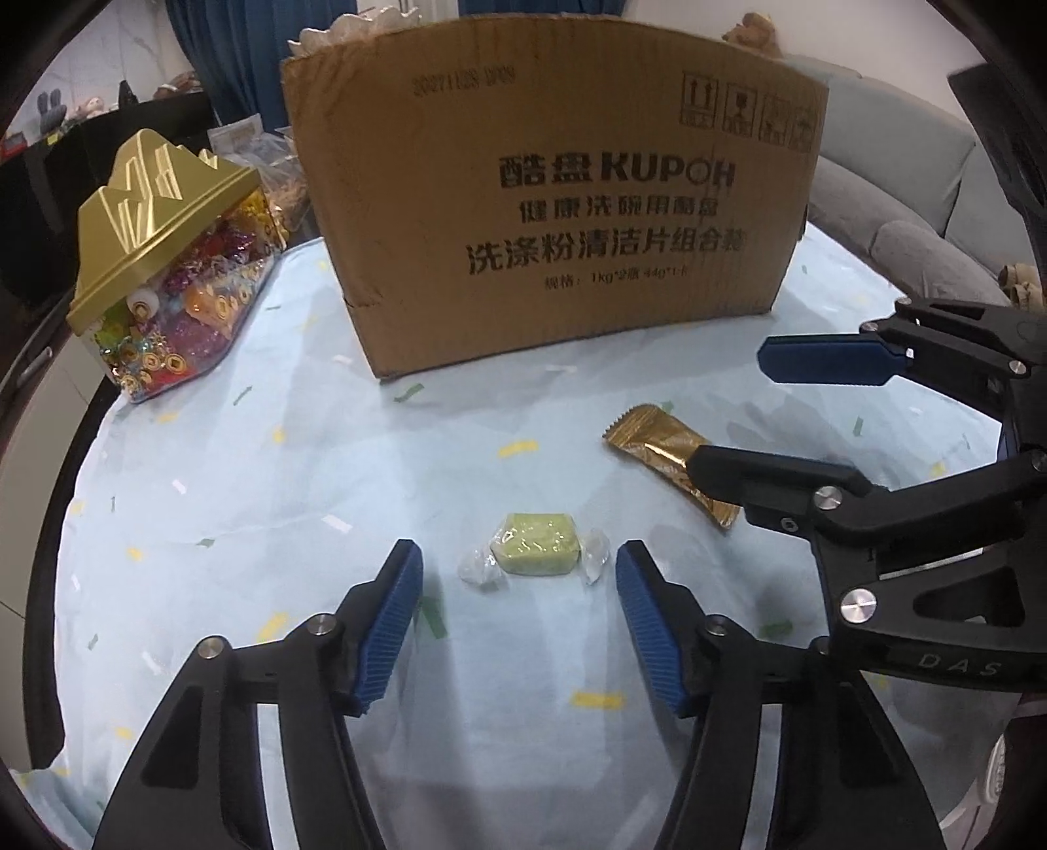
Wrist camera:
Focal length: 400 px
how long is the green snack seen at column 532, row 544 Approximately 0.028 metres
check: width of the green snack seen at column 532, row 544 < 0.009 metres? No
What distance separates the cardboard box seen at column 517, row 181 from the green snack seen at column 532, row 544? Approximately 0.125 metres
